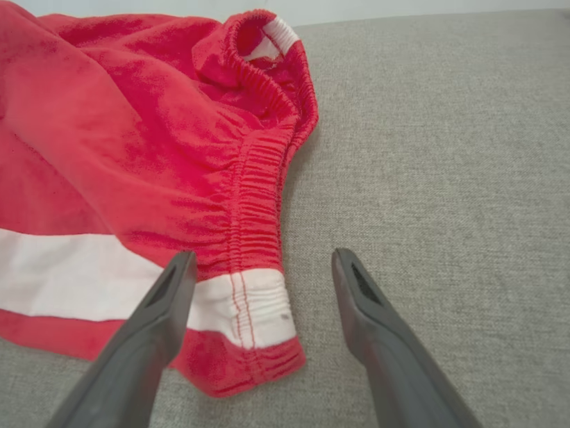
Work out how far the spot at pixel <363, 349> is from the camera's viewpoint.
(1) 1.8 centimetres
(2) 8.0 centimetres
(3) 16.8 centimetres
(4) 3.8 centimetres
2

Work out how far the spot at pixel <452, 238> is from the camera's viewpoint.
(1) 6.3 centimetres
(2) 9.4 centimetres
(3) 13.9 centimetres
3

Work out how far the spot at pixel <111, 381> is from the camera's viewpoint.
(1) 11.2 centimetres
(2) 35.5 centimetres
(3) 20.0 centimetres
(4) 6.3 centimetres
4

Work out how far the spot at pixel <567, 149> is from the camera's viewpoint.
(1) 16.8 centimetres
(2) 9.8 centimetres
1

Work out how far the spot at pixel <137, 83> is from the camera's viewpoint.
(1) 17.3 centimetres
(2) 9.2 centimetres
1

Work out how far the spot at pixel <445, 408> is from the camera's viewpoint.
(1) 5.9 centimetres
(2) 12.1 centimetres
1

